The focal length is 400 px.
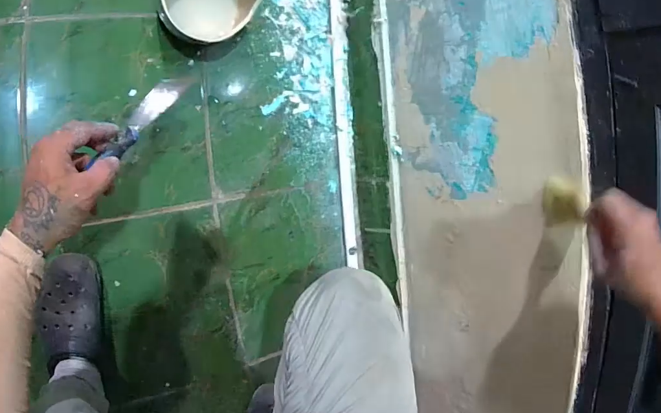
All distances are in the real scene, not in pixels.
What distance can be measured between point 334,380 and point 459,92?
0.46 meters

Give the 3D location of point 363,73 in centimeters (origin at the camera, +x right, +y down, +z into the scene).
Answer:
(6.0, -25.9, 74.9)

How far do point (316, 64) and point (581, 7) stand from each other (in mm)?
487

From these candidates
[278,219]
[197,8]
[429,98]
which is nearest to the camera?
[197,8]

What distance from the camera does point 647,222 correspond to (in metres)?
0.30

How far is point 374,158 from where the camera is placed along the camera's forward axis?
2.530 ft

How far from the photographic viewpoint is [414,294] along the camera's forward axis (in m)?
0.75

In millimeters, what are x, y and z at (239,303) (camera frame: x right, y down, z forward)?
(-164, 173, 684)

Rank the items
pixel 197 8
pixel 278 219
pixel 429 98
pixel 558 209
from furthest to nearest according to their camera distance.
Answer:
pixel 278 219
pixel 429 98
pixel 197 8
pixel 558 209

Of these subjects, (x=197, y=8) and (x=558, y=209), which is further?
(x=197, y=8)

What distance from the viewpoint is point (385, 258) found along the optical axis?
802 millimetres

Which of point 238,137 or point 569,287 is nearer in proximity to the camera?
point 569,287

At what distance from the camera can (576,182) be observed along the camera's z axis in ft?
1.47

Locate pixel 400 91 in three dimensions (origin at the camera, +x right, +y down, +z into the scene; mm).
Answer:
(124, -204, 683)

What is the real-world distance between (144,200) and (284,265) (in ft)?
0.91

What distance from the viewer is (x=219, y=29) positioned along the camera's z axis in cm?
58.4

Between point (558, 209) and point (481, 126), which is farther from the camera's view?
point (481, 126)

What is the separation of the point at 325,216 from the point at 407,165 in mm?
190

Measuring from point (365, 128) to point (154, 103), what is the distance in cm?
40.4

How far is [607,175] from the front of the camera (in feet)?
1.41

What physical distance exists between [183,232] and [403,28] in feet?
1.68

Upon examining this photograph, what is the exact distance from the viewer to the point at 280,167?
28.15 inches

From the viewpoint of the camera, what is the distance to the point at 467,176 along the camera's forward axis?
603 millimetres
